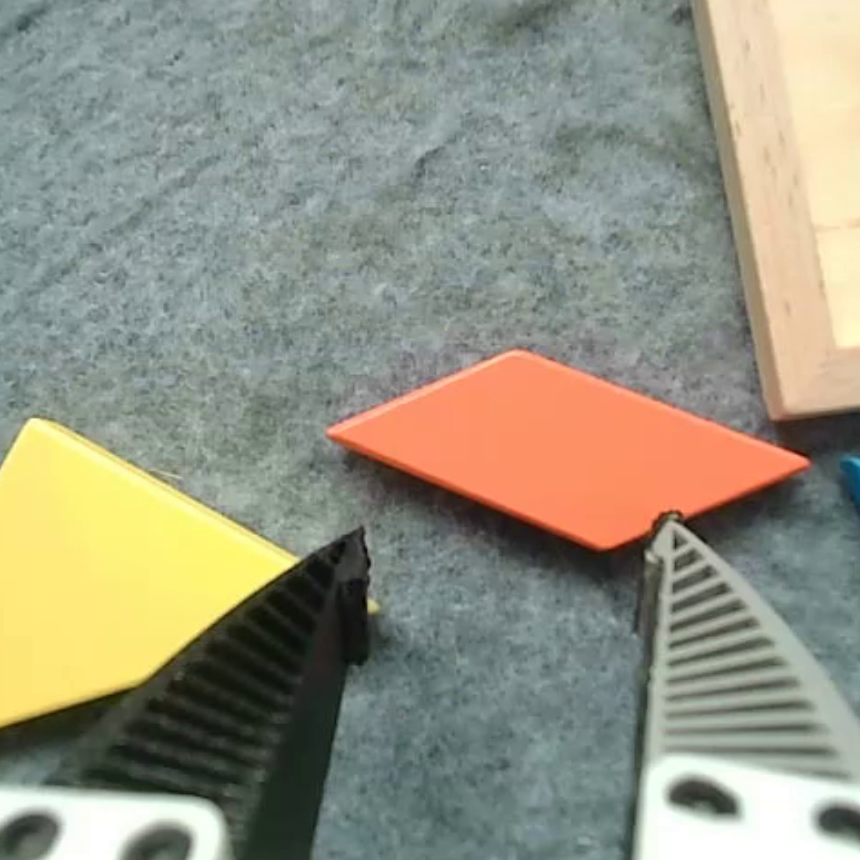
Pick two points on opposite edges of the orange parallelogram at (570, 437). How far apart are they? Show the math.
Physical size ~ 2.5 cm
Endpoints: (536, 527), (594, 377)
Size in pixels = sqrt((594 - 536)**2 + (527 - 377)**2) = 161 px
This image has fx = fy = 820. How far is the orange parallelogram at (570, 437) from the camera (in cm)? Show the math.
Depth = focal length * physical size / size in pixels = 820 * 2.5 / 161 = 12.7 cm
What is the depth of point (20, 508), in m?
0.136
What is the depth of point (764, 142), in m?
0.129
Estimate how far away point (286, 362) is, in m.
0.144
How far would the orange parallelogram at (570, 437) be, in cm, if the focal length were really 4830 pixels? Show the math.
Depth = focal length * physical size / size in pixels = 4830 * 2.5 / 161 = 75.0 cm
